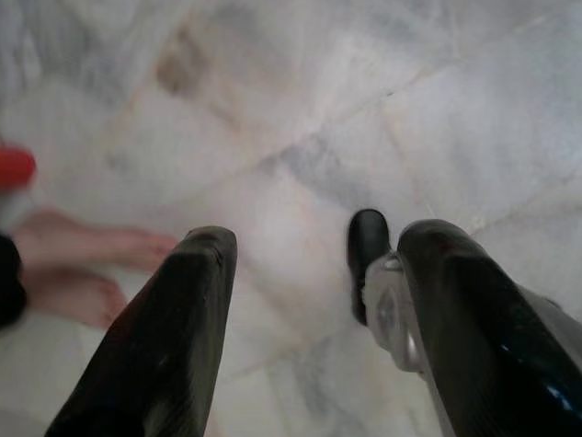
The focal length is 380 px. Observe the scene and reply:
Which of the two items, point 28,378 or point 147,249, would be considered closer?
point 147,249

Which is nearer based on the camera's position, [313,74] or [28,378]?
[313,74]

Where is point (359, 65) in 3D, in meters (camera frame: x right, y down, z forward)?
(0.117, -0.261, 0.632)

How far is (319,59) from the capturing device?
0.64 meters

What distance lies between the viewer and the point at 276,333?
2.158 ft

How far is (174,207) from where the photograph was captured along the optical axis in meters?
0.67

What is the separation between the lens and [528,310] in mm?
61

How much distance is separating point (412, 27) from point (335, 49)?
134 millimetres

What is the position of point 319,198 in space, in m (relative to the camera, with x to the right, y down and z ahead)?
(0.049, -0.036, 0.645)

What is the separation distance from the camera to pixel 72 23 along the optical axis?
0.69m

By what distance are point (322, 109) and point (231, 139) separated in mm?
167

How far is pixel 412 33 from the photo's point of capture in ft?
2.04

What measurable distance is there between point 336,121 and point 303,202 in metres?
0.15

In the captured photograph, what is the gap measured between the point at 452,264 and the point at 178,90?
0.68 m

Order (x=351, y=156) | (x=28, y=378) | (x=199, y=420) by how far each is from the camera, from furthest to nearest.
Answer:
1. (x=28, y=378)
2. (x=351, y=156)
3. (x=199, y=420)

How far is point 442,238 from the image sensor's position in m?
0.09

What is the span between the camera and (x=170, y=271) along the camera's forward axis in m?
0.07

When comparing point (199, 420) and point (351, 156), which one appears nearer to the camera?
point (199, 420)

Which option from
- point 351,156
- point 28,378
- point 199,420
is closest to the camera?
point 199,420

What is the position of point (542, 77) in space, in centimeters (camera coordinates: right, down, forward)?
(41.4, -23.1, 60.4)

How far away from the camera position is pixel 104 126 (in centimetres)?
68.6

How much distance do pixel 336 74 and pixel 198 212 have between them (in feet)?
1.12

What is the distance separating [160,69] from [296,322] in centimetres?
51.3
